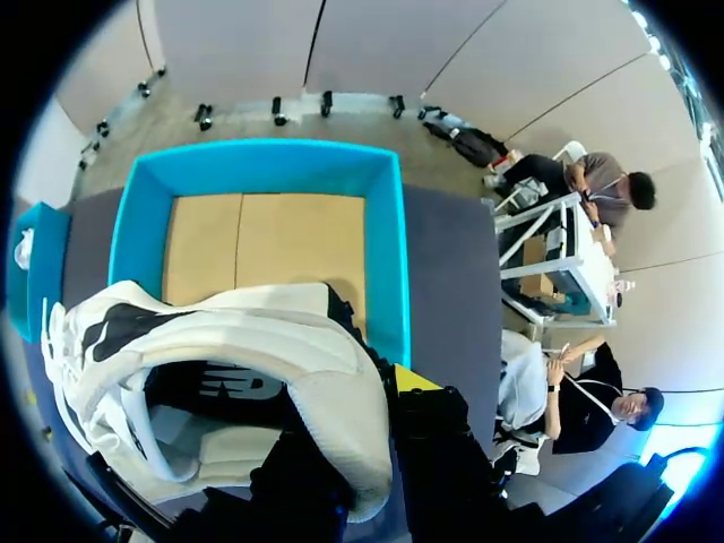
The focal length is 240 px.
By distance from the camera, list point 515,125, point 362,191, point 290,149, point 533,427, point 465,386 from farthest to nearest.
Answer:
point 515,125, point 533,427, point 465,386, point 362,191, point 290,149

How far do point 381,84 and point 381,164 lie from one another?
4.562ft

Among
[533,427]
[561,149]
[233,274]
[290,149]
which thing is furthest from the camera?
[561,149]

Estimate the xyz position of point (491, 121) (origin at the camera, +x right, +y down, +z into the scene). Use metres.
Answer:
(0.892, -1.230, 1.418)

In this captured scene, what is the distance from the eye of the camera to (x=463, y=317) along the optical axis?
0.45 m

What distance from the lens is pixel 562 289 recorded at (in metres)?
0.95

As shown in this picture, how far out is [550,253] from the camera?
904 mm

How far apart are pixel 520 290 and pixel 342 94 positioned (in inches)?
65.57

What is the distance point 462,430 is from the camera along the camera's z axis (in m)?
0.07

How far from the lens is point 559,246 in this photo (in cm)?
85.0

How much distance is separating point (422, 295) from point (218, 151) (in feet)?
1.30

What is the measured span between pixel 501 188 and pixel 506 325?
1.04m

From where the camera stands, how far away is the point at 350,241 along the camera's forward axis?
0.39 meters

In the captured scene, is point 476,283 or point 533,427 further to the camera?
point 533,427

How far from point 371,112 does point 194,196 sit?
4.767 ft

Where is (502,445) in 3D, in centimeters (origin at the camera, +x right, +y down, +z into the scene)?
(61.5, 82.2, 84.0)

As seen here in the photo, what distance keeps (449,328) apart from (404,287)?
0.739ft

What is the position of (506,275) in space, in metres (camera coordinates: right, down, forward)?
(0.680, -0.015, 1.136)

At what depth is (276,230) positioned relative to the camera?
1.144 feet

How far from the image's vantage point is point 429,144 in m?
1.47

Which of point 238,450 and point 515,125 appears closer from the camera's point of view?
point 238,450

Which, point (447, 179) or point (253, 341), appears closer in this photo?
point (253, 341)

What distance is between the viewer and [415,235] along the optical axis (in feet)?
1.44
